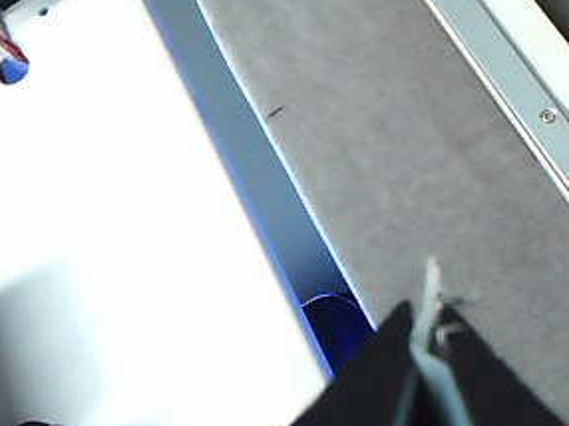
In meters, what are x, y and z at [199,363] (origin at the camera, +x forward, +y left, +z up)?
(0.435, 0.038, -0.069)

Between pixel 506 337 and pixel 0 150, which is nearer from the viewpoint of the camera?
pixel 506 337

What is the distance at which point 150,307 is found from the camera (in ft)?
1.486

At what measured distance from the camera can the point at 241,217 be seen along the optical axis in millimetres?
453

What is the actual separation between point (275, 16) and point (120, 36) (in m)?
0.089

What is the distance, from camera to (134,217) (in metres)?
0.472

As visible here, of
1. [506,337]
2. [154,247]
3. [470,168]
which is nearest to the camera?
[506,337]

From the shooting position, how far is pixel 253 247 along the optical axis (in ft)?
1.463

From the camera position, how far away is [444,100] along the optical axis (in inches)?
17.22

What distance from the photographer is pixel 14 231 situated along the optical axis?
493 millimetres

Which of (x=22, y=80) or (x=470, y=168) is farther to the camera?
(x=22, y=80)

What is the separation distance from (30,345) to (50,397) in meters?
0.029

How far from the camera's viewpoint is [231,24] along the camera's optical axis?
0.493 meters

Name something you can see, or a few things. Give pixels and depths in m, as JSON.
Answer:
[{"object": "table", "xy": [375, 74], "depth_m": 0.455}]

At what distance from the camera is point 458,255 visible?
0.413m

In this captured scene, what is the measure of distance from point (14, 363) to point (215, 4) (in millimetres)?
209

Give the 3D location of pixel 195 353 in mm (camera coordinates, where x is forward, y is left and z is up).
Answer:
(437, 40, -65)

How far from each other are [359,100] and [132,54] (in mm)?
134
